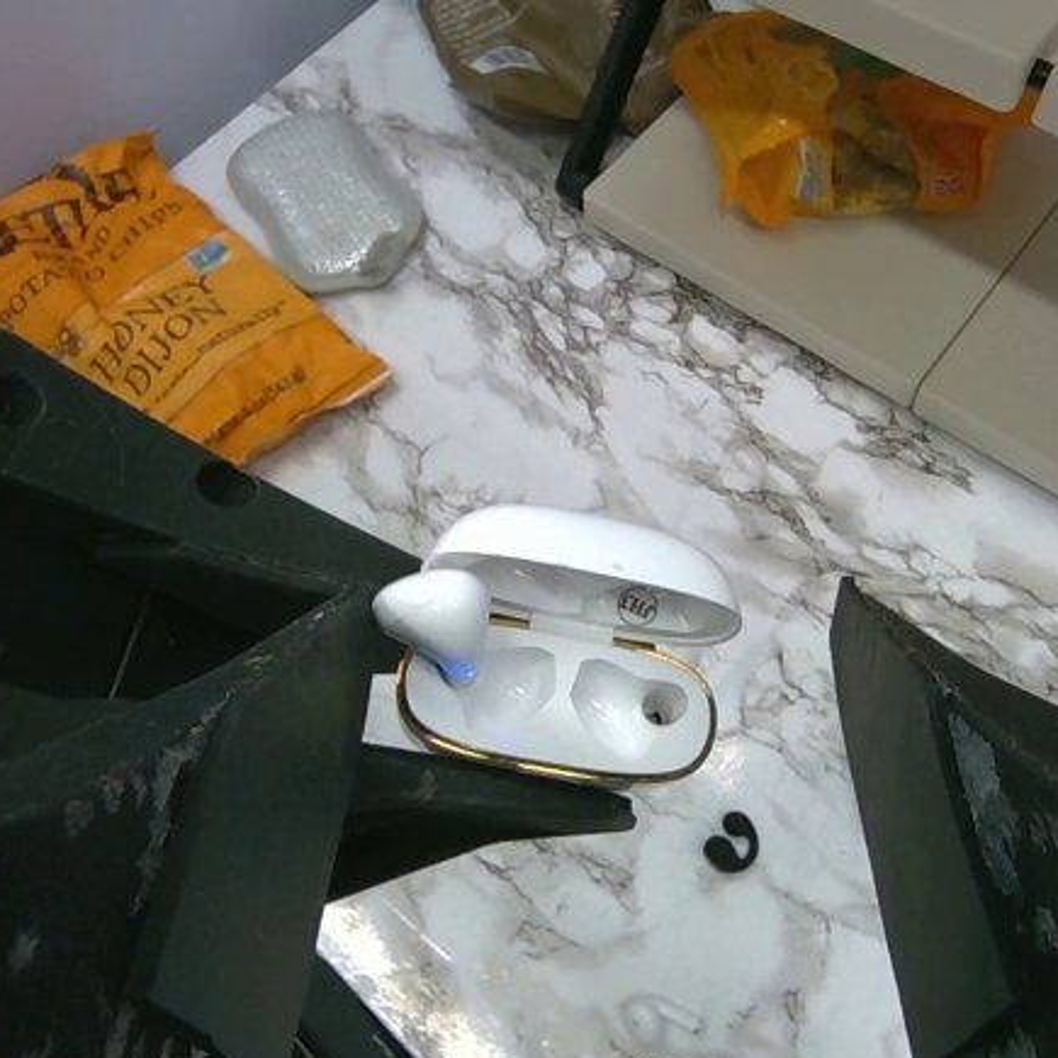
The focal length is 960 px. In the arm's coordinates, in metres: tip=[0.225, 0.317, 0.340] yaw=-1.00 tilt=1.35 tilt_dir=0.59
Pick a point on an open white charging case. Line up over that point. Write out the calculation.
Open white charging case: pixel (584, 687)
Going straight down, the gripper lands at: (609, 645)
Offset right in the picture ≈ -0.004 m
Offset up in the picture ≈ -0.006 m
Picture right, in the arm's axes = (cos(yaw), sin(yaw)) = (cos(-1.00), sin(-1.00)) = (0.540, -0.841)
Picture up, in the arm's axes = (-sin(yaw), cos(yaw)) = (0.841, 0.540)
Move = offset right · picture right + offset up · picture up = -0.004 · (0.540, -0.841) + (-0.006) · (0.841, 0.540) = (-0.007, 0.000) m
New position = tip + move = (0.225, 0.317) + (-0.007, 0.000) = (0.218, 0.317) m
Distance to move = √((-0.007)² + 0.000²) = 0.007 m
Already lined up (within 0.02 m)? 0.007 < 0.02, so yes
